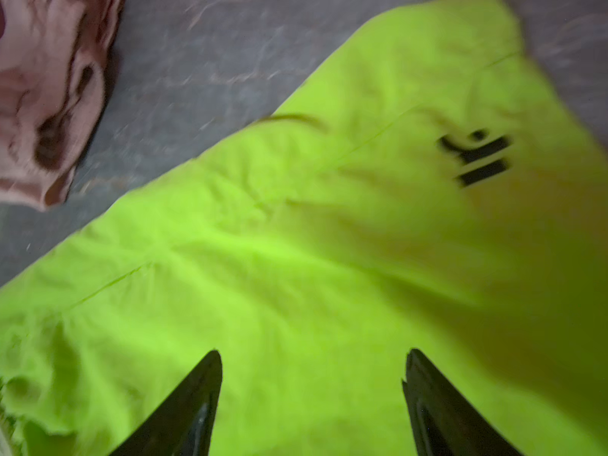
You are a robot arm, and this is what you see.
(1) If the end effector wanted to touch the green fabric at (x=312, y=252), how should it shift along each of its own axes?
Solution: 0 cm to the right, then 0 cm up, then 7 cm forward
(2) fingertips to the small black logo, forward component along the gripper's pointing direction only?
Solution: 6 cm
(3) I need to line up with the small black logo. How far sideways?
Solution: 8 cm to the right
